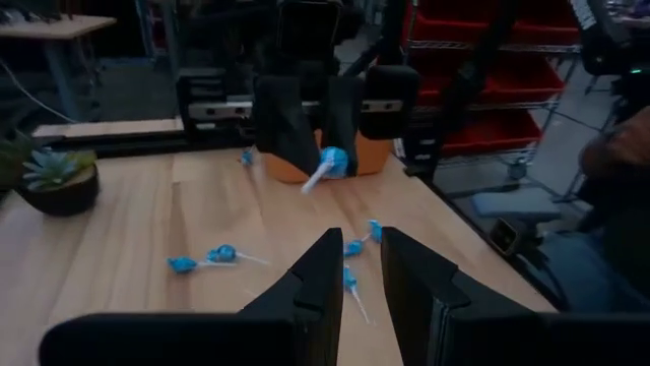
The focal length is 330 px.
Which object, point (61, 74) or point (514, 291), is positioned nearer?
point (514, 291)

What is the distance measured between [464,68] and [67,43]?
2743mm

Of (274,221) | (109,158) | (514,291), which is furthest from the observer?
(109,158)

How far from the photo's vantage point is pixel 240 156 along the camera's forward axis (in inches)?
27.64

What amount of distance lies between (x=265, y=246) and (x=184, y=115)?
0.285 m

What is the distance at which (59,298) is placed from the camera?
381 mm

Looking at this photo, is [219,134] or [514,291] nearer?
[219,134]

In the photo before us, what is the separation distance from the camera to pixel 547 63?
6.849 feet

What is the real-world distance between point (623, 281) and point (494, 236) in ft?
1.464

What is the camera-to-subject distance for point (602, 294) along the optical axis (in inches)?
26.95

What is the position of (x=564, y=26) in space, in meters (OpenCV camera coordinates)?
(1.330, -0.890, 1.823)

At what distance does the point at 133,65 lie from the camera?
11.549 ft

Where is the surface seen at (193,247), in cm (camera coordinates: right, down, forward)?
(-19.0, 8.8, 46.7)

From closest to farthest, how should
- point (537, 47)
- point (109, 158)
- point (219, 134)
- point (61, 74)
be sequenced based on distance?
point (219, 134) < point (109, 158) < point (537, 47) < point (61, 74)

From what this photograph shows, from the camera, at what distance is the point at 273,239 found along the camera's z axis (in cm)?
49.4

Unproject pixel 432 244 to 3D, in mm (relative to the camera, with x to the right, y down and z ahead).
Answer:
(165, 92, 516)

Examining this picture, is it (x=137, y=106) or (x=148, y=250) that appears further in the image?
(x=137, y=106)

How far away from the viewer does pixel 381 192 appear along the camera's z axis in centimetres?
62.9

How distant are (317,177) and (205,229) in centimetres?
36.6

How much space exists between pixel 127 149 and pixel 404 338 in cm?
72.6

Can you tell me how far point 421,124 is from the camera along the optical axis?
0.876 m

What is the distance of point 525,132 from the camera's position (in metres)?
2.254

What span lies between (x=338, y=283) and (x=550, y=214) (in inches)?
42.29
